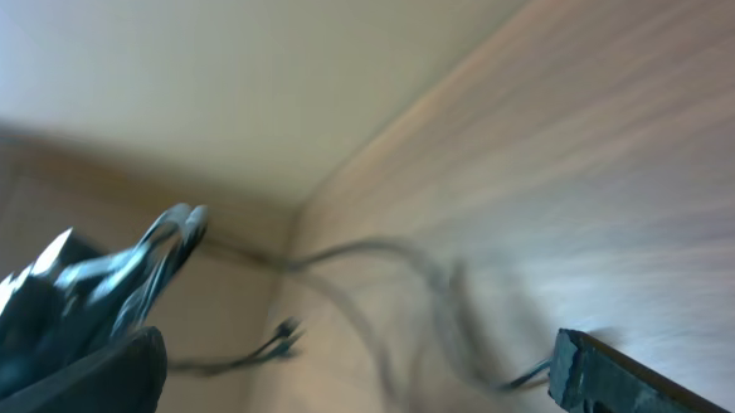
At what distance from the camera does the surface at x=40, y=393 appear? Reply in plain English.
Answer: About 2.5 inches.
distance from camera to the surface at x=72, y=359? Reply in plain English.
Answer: 11.4 inches or so.
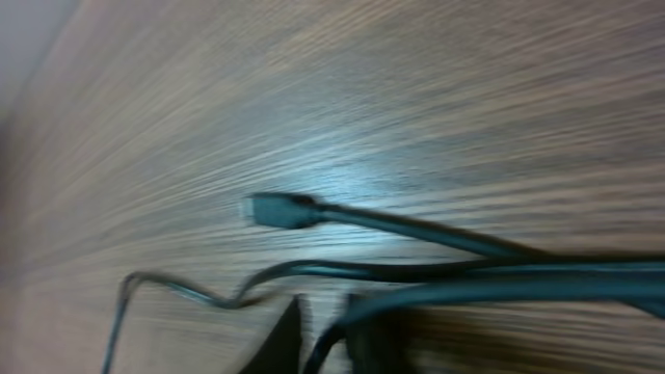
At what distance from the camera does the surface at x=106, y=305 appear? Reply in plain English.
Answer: About 8.8 inches.
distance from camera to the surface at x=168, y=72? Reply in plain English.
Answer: 7.7 inches or so.
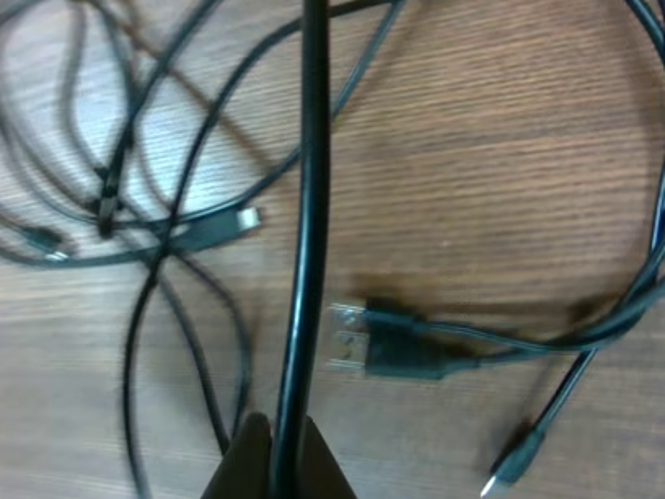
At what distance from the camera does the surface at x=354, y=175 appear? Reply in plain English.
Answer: About 7.5 inches.
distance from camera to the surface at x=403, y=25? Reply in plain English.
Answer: 7.1 inches or so.
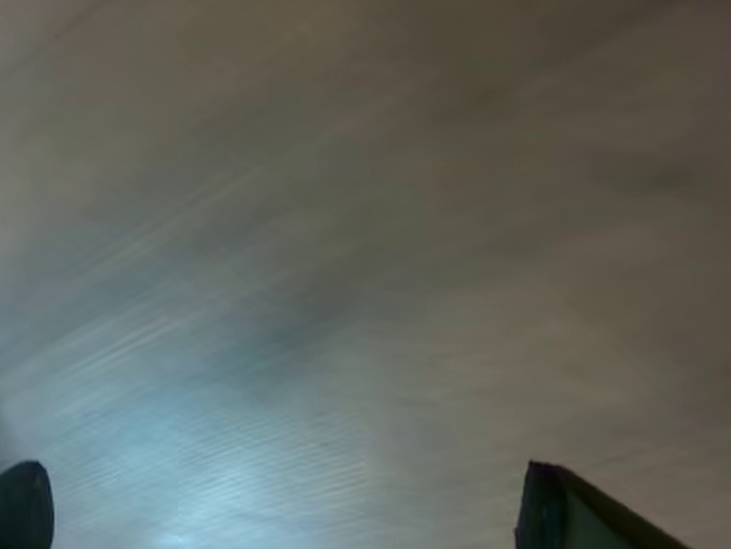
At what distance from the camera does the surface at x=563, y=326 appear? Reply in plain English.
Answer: About 7.1 inches.
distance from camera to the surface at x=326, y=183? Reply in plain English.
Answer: 8.3 inches or so.
